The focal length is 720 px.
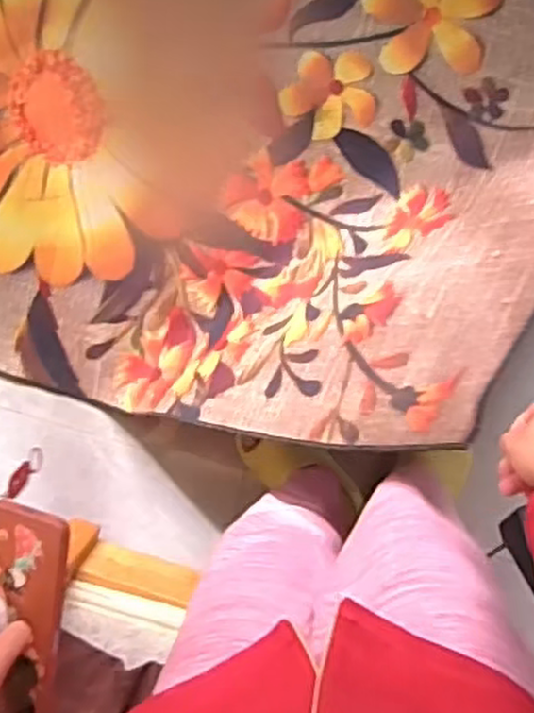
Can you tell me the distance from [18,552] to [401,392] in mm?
448

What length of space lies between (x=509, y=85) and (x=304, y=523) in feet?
2.510

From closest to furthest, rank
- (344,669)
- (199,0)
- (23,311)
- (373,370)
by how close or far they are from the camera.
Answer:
(344,669), (373,370), (199,0), (23,311)

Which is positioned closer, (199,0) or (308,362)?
(308,362)

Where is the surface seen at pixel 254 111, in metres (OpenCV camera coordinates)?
(-0.021, -0.409, 1.148)

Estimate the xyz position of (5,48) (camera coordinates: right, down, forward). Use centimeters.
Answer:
(-46.5, -54.3, 118.4)

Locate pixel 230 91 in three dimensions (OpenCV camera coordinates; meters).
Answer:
(-0.061, -0.448, 1.153)

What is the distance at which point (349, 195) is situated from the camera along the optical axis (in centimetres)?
118.1

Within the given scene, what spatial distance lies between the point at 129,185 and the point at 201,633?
793mm

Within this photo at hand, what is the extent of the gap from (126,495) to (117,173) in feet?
1.858

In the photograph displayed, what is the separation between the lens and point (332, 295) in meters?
1.097

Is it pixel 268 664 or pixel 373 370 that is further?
pixel 373 370

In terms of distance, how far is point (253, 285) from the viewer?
1.211m

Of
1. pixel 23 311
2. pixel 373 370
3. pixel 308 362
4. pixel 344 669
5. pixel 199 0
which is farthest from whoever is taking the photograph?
pixel 23 311

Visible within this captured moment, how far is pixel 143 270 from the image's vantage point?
1.240 m

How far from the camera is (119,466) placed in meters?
1.313

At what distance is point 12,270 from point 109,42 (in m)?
0.439

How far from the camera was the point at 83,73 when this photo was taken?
119.7 cm

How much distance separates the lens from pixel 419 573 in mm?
635

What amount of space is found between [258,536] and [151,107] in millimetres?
752

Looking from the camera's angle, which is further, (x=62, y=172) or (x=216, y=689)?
(x=62, y=172)

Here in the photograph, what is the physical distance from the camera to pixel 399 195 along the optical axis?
116.1cm

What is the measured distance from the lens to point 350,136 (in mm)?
1167
